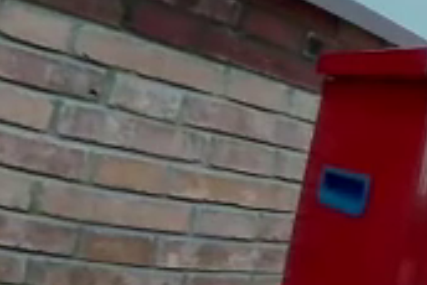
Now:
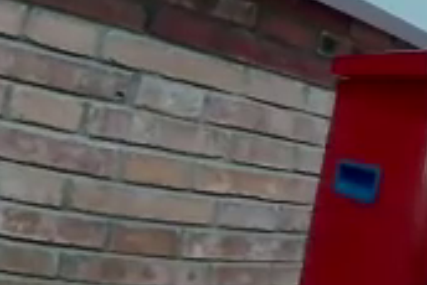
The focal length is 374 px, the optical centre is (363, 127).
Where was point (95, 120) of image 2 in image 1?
[66, 119]
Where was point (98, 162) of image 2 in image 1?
[68, 163]
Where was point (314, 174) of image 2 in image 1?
[296, 181]
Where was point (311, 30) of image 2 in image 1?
[296, 30]
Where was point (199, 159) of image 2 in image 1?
[176, 163]
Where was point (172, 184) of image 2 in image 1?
[147, 189]
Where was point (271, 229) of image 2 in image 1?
[251, 238]
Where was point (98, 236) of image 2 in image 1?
[67, 242]
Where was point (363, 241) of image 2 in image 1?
[349, 255]
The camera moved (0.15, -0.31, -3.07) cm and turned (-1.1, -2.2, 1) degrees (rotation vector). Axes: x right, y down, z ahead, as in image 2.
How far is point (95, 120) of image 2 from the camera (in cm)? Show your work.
In image 1: (66, 119)
Lens distortion: too large to triangulate
Depth by eye ≈ 50.7 cm
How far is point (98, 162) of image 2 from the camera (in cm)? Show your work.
In image 1: (68, 163)
Lens distortion: too large to triangulate
Depth by eye ≈ 51.2 cm
